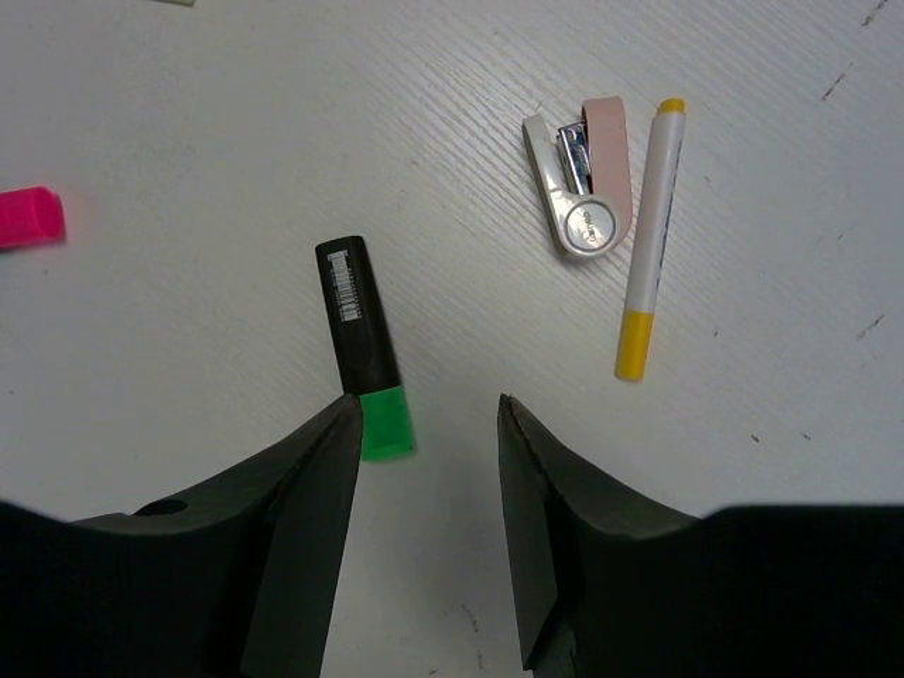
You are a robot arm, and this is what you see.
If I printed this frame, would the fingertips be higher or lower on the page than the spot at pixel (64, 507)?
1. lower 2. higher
2

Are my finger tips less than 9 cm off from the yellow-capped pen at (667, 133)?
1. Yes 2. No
2

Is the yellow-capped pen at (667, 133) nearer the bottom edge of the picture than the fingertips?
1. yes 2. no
2

